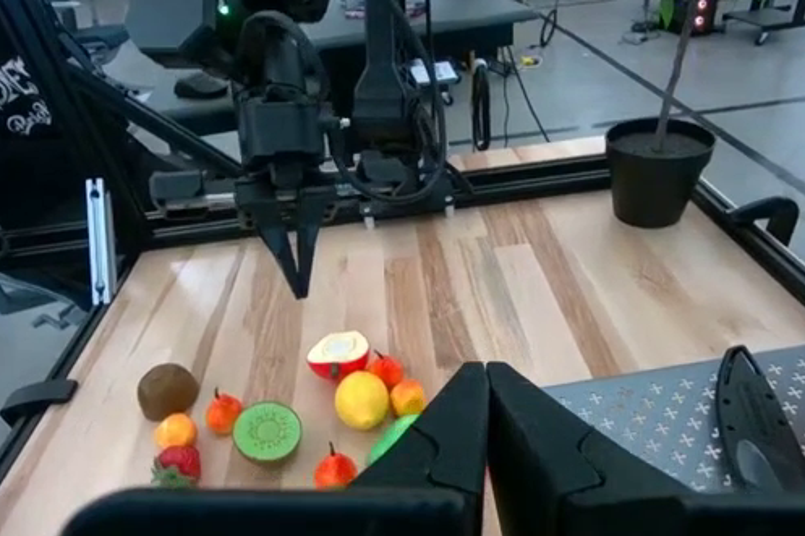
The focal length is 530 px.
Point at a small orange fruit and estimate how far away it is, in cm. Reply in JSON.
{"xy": [174, 431], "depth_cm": 41.7}
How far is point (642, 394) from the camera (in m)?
0.27
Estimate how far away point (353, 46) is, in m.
0.98
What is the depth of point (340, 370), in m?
0.45
